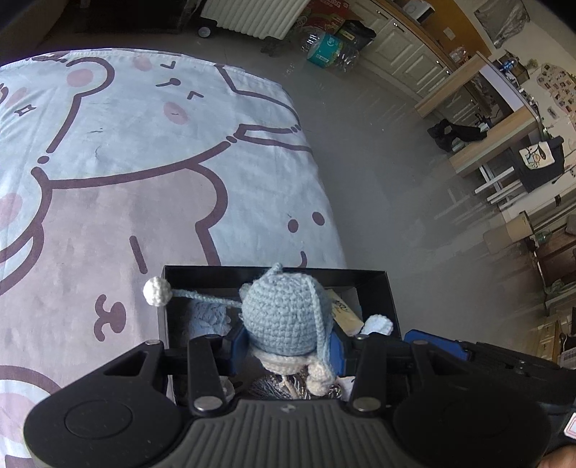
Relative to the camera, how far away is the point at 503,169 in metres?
1.341

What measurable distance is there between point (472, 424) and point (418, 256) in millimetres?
801

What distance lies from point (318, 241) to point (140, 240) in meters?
0.197

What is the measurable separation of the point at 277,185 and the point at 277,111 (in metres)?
0.166

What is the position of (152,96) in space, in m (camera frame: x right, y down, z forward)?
(-0.179, -0.221, 0.273)

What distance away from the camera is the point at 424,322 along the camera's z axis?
65.4 centimetres

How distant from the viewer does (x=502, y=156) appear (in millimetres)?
1326

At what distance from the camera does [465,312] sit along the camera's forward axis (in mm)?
814

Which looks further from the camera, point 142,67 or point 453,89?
point 453,89

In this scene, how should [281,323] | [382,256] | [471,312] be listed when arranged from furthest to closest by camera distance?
1. [471,312]
2. [382,256]
3. [281,323]

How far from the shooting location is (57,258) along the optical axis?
0.535 feet

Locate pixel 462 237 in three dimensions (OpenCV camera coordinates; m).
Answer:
(0.806, -0.117, 1.044)

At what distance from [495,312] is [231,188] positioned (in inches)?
52.75

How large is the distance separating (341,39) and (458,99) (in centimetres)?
147.6

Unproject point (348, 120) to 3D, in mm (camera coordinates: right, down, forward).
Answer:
(229, -532, 885)

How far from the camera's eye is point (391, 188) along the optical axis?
0.829m

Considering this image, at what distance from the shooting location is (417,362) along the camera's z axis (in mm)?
78

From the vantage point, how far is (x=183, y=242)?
22.9 centimetres

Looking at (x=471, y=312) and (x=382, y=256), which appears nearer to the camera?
(x=382, y=256)

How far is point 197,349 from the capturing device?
0.294 ft

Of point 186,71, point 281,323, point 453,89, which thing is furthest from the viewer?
point 453,89

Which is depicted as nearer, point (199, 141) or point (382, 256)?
point (199, 141)

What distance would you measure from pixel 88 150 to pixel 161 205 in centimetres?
11.3
